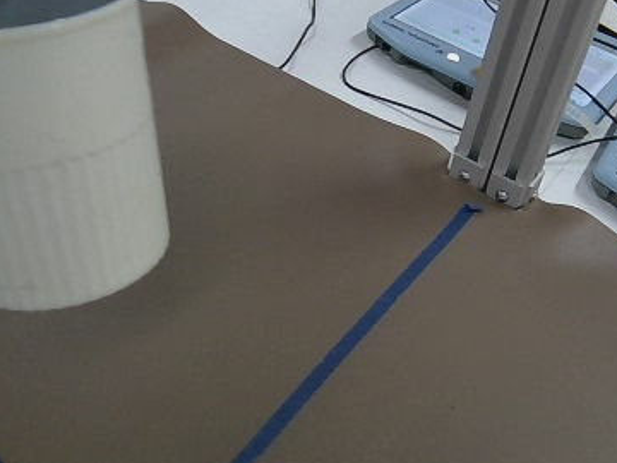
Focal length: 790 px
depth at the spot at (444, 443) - 45.1 centimeters
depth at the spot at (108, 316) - 49.1 centimeters
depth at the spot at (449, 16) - 98.4 centimeters
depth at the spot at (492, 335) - 51.2 centimeters
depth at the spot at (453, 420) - 46.1 centimeters
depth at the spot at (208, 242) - 54.6 centimeters
